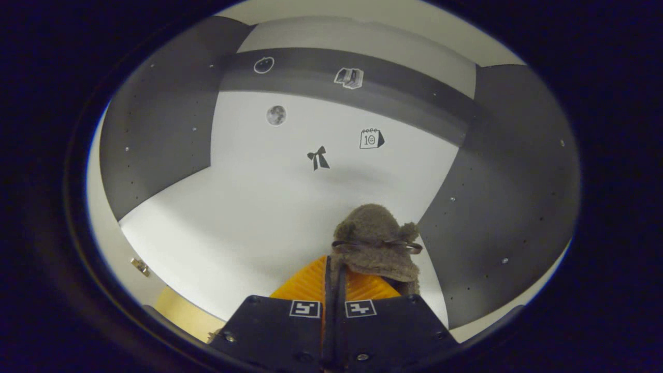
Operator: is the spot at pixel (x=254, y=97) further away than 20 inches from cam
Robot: No
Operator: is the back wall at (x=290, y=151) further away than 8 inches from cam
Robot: Yes
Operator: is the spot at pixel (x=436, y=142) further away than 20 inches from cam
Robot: No
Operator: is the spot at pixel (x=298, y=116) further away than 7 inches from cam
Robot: Yes
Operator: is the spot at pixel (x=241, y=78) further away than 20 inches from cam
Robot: No
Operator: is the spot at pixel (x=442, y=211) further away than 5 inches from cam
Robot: Yes
